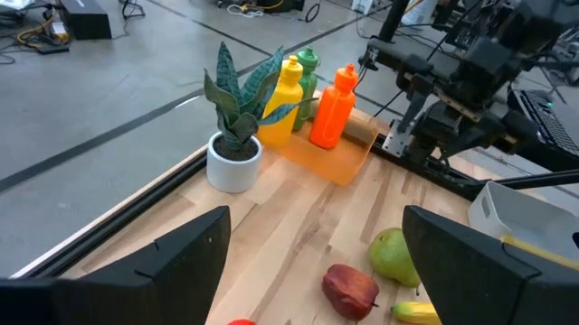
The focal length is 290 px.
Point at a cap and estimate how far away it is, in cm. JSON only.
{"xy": [346, 76], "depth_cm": 59.8}
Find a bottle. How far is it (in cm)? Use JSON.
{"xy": [338, 97], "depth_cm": 61.9}
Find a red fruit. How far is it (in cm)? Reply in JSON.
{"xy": [350, 289], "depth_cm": 38.9}
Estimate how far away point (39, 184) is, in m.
1.406
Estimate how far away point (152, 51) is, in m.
2.649
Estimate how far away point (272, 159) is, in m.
0.632
